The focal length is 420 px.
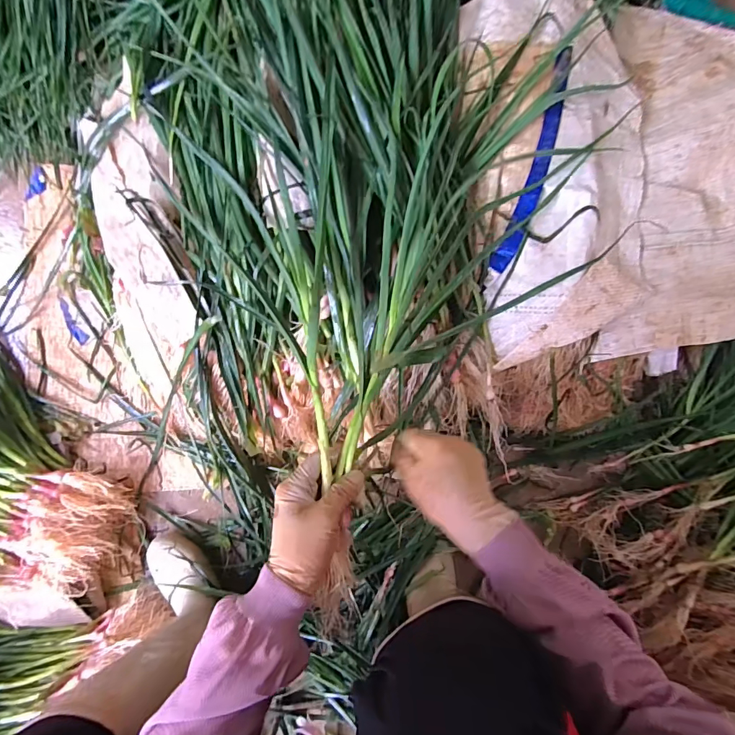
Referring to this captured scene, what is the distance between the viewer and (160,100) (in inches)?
22.02

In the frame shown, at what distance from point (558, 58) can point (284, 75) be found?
1.032 feet

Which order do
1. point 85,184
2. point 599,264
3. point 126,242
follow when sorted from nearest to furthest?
point 599,264 → point 126,242 → point 85,184

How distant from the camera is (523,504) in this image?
664 millimetres

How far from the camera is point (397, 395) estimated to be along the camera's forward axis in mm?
521

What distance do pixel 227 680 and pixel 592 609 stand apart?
0.911 ft

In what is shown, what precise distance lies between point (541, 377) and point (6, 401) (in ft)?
2.835

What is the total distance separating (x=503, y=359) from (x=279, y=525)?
32.5 centimetres

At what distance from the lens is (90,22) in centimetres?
70.5

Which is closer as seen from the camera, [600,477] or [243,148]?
[243,148]

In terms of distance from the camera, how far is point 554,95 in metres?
0.516

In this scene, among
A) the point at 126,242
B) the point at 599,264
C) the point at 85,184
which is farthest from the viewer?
the point at 85,184

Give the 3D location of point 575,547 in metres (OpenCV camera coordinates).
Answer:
(0.329, 0.291, 0.657)

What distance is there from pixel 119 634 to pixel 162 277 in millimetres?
537

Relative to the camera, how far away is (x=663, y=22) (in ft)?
2.187

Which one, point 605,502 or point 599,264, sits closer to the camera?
point 599,264

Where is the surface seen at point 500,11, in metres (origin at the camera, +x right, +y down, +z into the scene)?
(0.158, -0.422, 0.561)

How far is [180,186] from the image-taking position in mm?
559

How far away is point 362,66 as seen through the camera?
19.51 inches

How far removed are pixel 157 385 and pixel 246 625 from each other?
472 millimetres

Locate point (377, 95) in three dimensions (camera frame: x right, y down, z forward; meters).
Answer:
(0.009, -0.289, 0.488)

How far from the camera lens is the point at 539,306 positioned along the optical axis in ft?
1.636
